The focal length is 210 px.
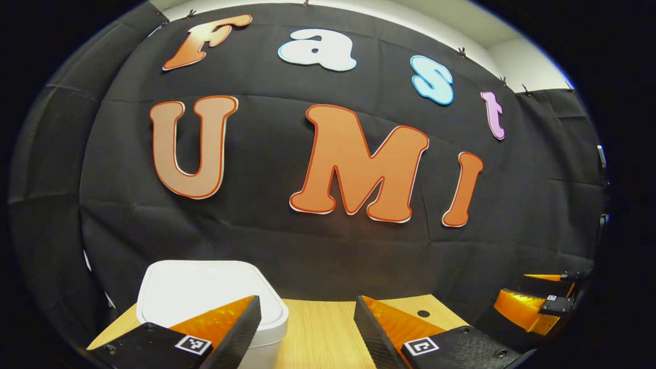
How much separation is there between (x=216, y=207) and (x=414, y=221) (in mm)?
603

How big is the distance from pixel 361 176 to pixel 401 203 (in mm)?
162

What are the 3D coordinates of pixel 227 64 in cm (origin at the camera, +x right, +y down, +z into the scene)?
(-27.7, -41.9, 44.5)

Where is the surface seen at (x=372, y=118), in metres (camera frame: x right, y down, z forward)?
(0.123, -0.208, 0.522)

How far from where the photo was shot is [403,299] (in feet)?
2.24

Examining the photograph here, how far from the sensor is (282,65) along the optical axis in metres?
0.48

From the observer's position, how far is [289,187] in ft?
1.67

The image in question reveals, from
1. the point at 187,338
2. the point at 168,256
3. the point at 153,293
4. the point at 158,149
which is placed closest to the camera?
the point at 187,338

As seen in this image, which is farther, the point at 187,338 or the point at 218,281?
the point at 218,281

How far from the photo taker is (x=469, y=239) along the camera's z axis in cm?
66.3

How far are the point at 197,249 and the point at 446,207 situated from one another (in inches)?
33.59

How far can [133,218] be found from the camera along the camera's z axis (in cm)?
42.2

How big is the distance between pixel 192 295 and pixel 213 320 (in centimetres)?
20.5

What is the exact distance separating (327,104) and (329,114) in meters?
0.04

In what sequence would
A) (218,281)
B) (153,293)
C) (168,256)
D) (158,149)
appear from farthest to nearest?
(168,256), (158,149), (218,281), (153,293)

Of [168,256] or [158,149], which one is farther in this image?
[168,256]

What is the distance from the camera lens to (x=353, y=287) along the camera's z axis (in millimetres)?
629

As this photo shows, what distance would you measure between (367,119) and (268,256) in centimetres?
53.0

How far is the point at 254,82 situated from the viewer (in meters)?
0.46

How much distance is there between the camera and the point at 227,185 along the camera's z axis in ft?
1.57

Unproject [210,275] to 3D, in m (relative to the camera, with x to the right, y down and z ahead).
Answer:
(-0.210, 0.181, 0.283)

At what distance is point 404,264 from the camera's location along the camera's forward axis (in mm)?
639

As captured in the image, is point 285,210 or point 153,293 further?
point 285,210
